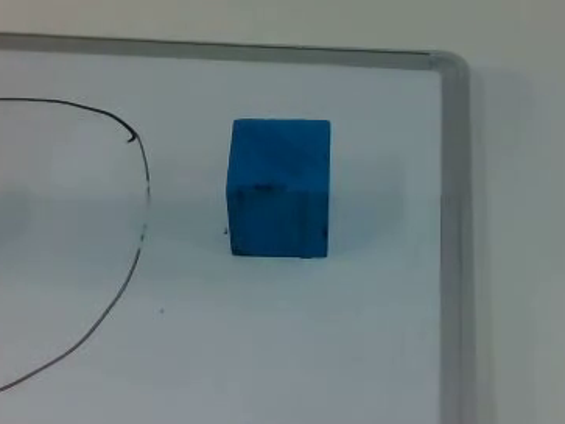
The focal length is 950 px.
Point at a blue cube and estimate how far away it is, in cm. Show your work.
Pixel: (280, 158)
Opposite edges: (276, 255), (279, 120)
Apparent size = √((279 − 276)² + (255 − 120)²) = 135 px
True size ≈ 6.7 cm
Distance = focal length × true size ÷ apparent size = 950 × 6.7 ÷ 135 = 47.1 cm
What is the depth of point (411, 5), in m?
0.62
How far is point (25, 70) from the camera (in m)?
0.57
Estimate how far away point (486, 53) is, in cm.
58.7
